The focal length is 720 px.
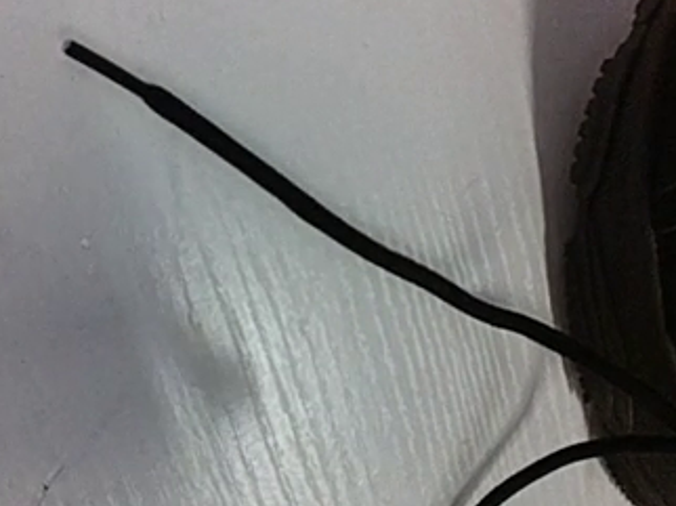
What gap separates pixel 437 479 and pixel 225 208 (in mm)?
83

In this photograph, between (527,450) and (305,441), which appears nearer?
(305,441)

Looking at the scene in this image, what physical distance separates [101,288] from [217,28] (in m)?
0.055

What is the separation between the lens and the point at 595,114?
153mm

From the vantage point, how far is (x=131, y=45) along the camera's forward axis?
127mm

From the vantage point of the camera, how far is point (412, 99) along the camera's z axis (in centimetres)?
15.1

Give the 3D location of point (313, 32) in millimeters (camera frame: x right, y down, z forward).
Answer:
(-5, -45, 141)

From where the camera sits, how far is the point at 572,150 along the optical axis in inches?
6.67

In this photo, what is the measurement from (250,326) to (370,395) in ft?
0.106

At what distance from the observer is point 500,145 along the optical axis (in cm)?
16.1

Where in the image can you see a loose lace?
(315, 223)

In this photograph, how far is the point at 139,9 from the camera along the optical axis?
127 millimetres

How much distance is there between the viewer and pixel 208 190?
13.6 cm

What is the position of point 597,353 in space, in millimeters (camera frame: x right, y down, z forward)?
(63, 24, 165)

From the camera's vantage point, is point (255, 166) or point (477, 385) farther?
point (477, 385)

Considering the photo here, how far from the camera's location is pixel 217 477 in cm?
14.3

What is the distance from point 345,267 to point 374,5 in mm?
56
